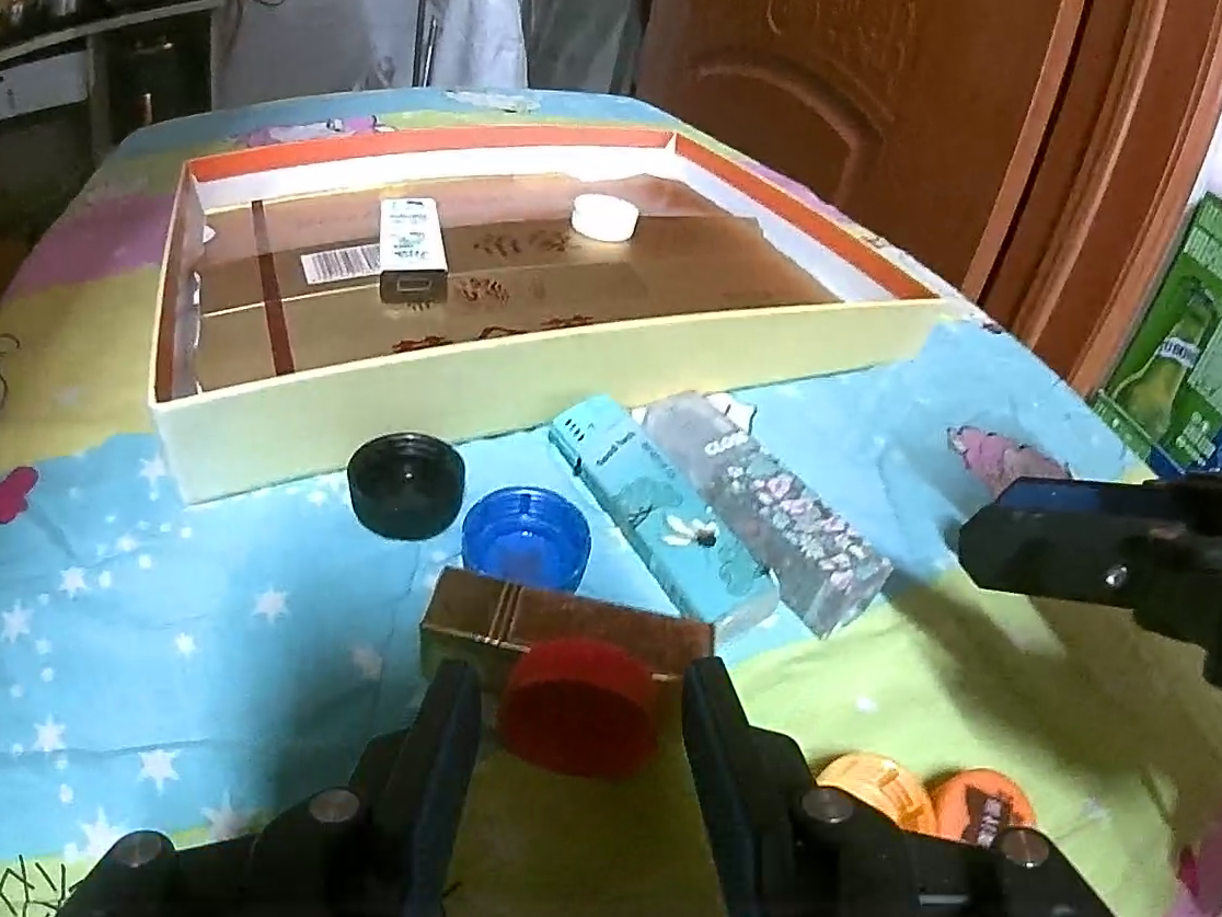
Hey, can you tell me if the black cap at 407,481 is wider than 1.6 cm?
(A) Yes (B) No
(A) Yes
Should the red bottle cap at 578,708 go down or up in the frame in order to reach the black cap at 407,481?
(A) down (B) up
(B) up
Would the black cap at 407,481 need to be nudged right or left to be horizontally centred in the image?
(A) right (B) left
(A) right
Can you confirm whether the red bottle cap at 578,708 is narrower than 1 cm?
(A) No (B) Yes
(A) No
